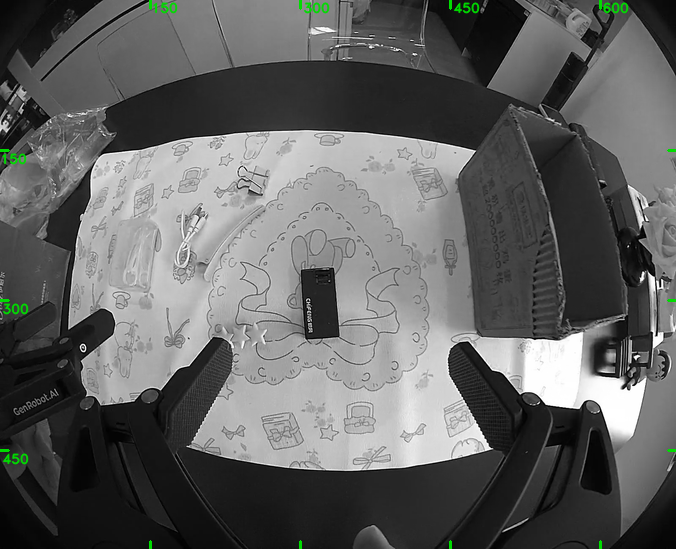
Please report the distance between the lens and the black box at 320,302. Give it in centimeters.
23.9
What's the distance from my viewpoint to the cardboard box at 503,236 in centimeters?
20.2
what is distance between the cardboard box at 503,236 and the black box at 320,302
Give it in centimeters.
18.0
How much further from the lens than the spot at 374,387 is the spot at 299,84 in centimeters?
8.7
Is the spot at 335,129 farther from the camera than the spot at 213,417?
yes
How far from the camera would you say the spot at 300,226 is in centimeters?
26.7
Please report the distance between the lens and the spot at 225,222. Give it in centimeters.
26.4
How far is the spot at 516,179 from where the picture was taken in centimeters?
17.4
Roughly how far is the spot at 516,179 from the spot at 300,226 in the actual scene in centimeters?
21.4
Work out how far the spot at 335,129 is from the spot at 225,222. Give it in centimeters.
18.0
